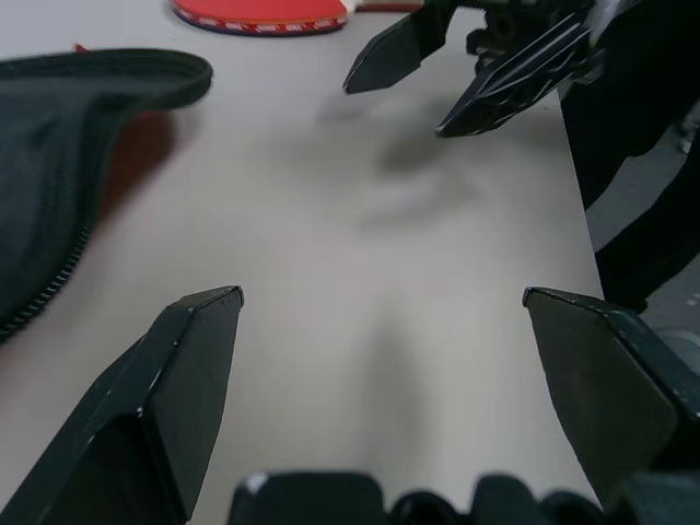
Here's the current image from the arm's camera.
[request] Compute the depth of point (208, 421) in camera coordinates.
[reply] 7.7 centimeters
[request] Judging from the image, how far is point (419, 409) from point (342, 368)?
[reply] 3.0 centimeters
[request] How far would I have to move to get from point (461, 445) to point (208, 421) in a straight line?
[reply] 9.2 centimeters
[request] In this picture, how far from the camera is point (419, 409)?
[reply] 14.5 centimeters
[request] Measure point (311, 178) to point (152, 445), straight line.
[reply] 17.5 centimeters
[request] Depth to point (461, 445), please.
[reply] 13.9 centimeters
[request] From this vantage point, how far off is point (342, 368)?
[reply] 15.2 centimeters
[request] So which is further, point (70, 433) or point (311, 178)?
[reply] point (311, 178)
